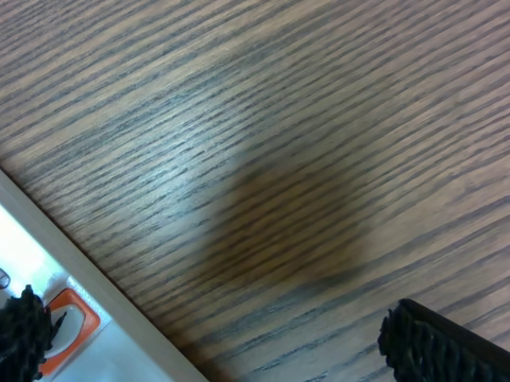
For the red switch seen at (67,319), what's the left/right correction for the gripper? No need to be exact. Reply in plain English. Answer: About 2 inches to the left.
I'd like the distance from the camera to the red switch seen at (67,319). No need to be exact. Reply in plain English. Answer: About 4 inches from the camera.
